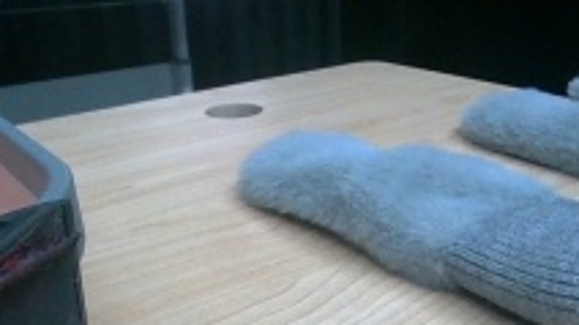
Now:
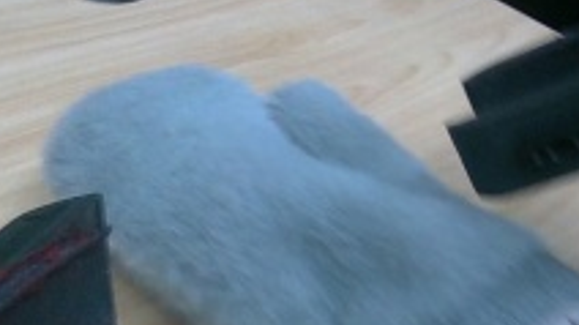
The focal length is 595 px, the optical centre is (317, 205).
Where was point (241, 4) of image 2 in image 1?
[330, 109]
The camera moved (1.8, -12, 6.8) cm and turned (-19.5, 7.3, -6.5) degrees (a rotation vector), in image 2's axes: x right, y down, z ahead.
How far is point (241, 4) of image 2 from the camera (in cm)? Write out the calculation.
In image 1: (330, 109)
Lens distortion: small
With the camera's turn undone = (330, 109) rotated by (19.5, -7.3, 6.5) degrees = (275, -123)
Shift in y = -123 - 4 = -127 px
Pixels from centre = -123 - 205 = -328 px
Depth = (focal length × move down - pixels from centre × move ahead) / shift = (595 × (-12) - (-328) × 6.8) / (-127) = (-7140 - (-2230.4)) / (-127) = -4909.6 / (-127) = 38.7 cm
